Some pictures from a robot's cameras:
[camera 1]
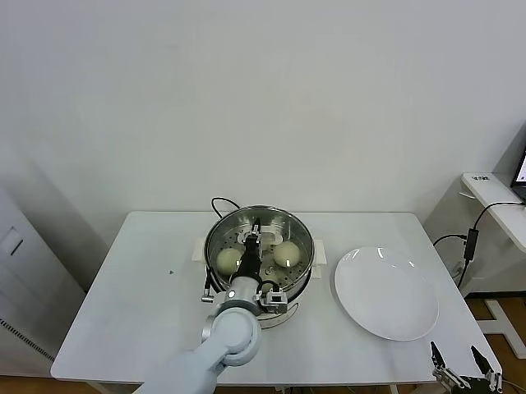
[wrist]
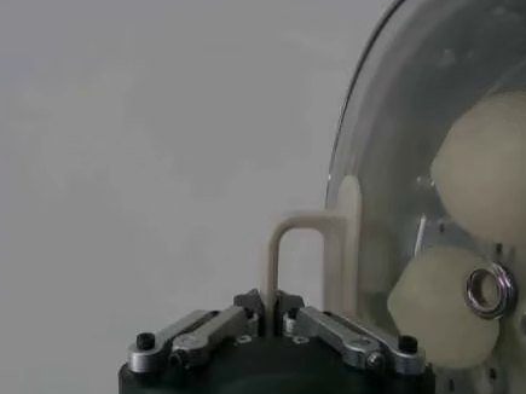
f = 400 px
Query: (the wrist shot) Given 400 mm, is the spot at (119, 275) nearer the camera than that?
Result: No
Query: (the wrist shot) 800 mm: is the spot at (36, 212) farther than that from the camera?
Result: No
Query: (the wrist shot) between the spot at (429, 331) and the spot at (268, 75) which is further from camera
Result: spot at (268, 75)
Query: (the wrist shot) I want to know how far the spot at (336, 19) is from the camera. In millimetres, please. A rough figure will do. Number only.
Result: 541
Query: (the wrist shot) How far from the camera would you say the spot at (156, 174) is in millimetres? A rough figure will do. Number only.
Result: 501
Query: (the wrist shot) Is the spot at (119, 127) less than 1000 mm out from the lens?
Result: Yes
